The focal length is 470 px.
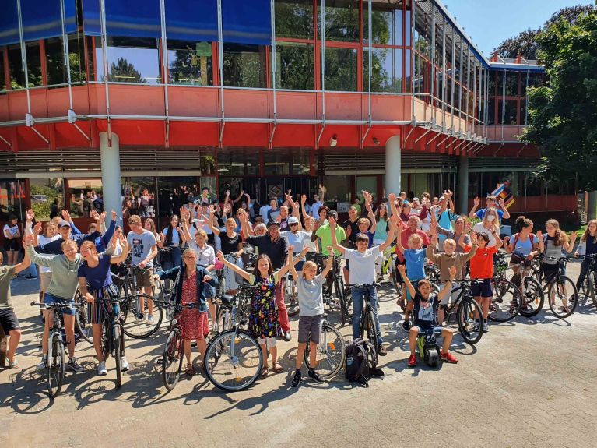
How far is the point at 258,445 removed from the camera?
4.97m

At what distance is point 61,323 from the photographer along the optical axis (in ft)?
22.6

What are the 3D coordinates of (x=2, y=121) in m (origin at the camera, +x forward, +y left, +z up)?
(15.98, 10.00, 3.47)

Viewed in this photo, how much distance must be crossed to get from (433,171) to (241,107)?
13.6m

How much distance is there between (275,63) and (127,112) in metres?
5.26

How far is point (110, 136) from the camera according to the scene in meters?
14.9

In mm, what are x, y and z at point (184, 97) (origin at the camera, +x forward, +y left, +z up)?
(15461, 3742, 4124)

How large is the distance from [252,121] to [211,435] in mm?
12084

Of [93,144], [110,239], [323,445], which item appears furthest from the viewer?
[93,144]

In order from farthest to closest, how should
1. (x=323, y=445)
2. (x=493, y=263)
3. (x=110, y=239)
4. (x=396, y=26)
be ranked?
(x=396, y=26) > (x=493, y=263) > (x=110, y=239) > (x=323, y=445)

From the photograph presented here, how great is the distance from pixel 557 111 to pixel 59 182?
2039 centimetres

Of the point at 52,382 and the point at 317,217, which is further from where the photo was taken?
the point at 317,217

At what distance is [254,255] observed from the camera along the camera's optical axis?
28.9 ft

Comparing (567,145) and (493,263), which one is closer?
(493,263)

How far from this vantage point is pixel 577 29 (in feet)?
63.6

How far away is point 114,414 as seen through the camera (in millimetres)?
5637

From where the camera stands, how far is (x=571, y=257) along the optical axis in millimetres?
9664

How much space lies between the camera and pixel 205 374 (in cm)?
652

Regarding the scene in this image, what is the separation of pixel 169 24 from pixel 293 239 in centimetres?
966

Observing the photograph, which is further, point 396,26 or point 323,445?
point 396,26

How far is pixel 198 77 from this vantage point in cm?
1569

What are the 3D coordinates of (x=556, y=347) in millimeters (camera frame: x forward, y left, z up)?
(7633, -4160, -1986)

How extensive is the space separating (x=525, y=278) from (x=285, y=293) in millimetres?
4936
